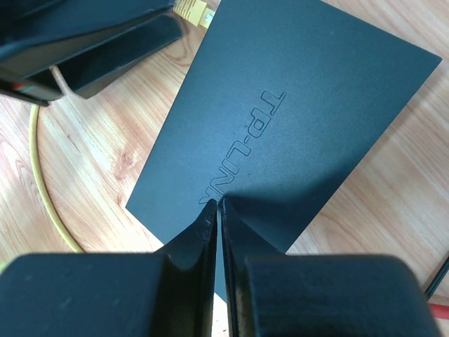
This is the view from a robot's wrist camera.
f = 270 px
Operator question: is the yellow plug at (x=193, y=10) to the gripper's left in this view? Yes
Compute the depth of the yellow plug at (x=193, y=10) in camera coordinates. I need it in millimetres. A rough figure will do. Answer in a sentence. I'd say 149 millimeters.
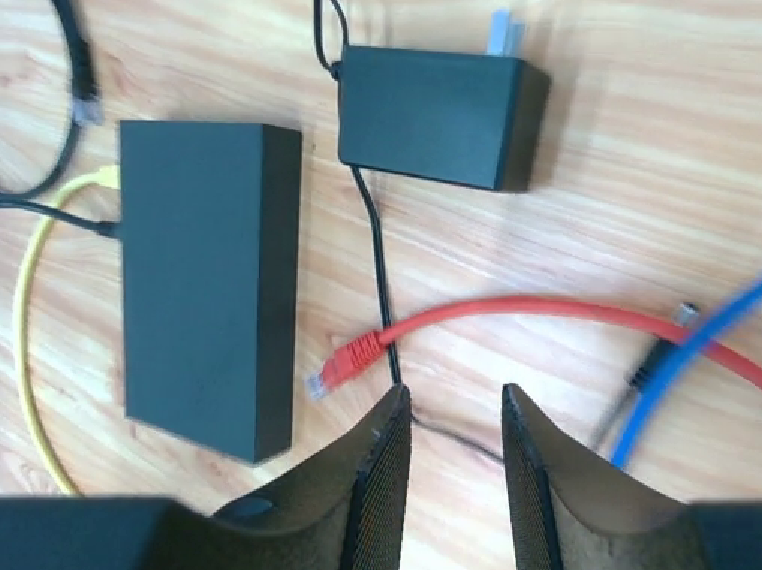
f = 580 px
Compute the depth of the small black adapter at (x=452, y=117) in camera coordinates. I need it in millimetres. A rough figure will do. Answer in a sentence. I'd say 196 millimeters.
